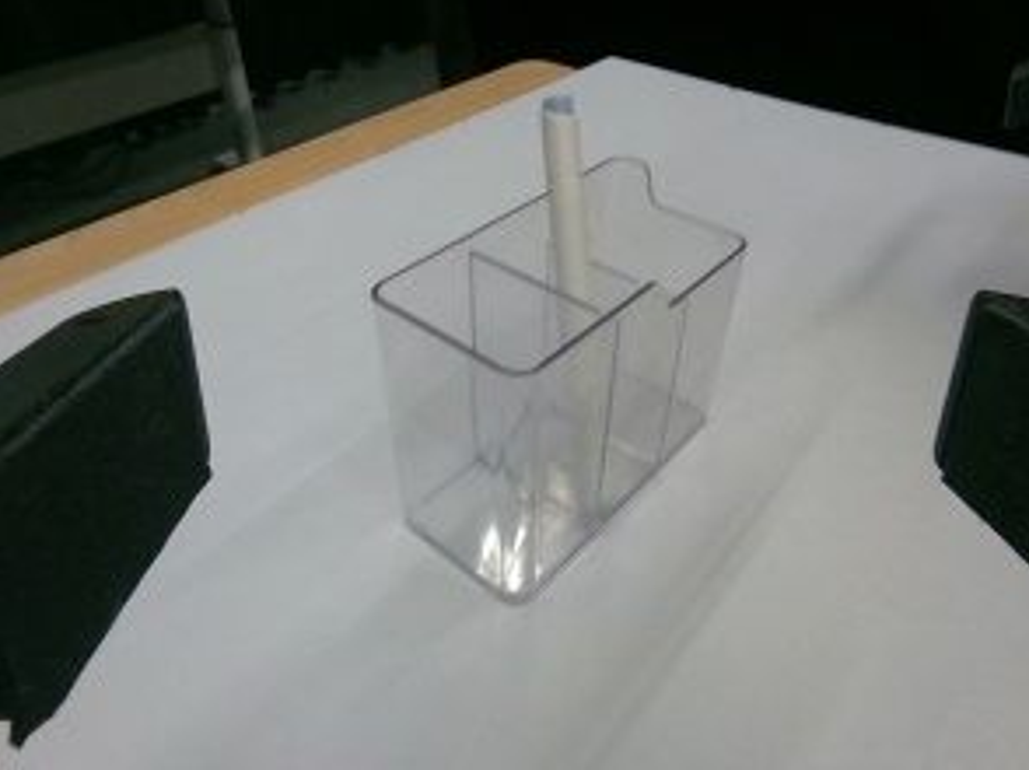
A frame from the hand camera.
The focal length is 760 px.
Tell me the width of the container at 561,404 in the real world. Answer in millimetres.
150 mm.
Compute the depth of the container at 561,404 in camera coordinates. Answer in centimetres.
21.1 cm.
